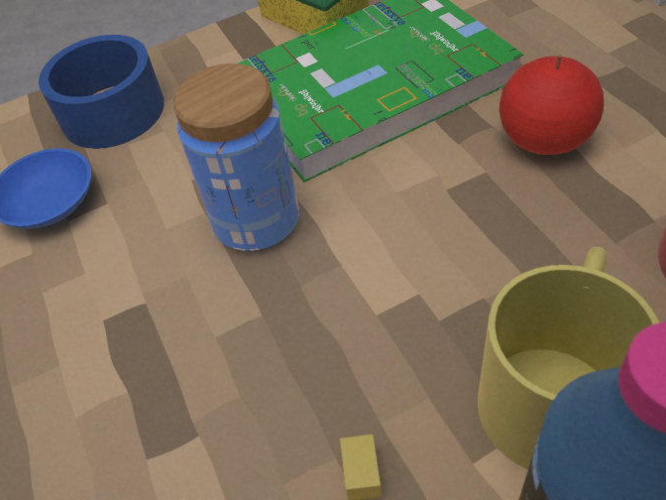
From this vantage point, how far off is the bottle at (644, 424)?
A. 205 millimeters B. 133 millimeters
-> A
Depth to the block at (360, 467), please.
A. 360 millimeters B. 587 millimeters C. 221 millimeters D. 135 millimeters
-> A
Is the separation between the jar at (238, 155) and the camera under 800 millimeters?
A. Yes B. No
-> A
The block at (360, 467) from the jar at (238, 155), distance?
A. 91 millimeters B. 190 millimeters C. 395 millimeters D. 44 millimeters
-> B
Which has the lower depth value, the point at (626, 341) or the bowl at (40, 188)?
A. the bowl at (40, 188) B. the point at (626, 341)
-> B
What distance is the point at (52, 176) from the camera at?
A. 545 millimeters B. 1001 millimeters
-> A
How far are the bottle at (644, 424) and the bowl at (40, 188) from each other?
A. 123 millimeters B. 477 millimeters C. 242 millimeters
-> B
